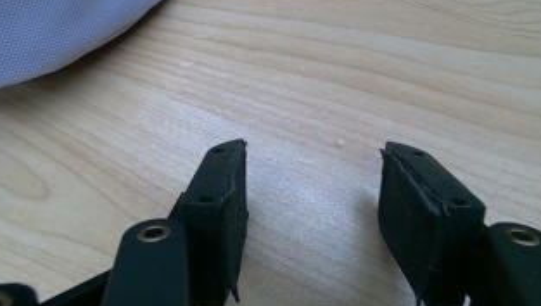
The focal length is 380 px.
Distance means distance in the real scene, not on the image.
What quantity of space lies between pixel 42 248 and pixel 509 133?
0.147 metres

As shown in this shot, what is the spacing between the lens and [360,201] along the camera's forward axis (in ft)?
0.363

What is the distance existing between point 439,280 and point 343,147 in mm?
58

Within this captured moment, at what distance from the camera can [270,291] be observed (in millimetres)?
98

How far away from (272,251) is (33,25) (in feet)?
0.312

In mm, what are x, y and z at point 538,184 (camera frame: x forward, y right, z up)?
(112, 82, -10)

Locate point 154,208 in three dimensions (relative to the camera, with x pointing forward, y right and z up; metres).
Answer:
(0.111, -0.034, -0.016)

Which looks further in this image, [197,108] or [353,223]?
[197,108]

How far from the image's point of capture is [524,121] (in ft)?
0.406

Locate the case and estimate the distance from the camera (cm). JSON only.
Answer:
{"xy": [30, 12], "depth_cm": 10.9}

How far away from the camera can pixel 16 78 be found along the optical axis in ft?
0.377

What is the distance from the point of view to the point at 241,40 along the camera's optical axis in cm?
14.7

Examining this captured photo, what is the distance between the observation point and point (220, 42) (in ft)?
0.480

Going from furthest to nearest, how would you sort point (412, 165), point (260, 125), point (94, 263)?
point (260, 125) > point (94, 263) > point (412, 165)

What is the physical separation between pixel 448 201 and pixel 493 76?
3.64 inches

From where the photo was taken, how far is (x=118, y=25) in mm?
135

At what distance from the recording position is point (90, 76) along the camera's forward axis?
139mm

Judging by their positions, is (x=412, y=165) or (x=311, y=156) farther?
(x=311, y=156)
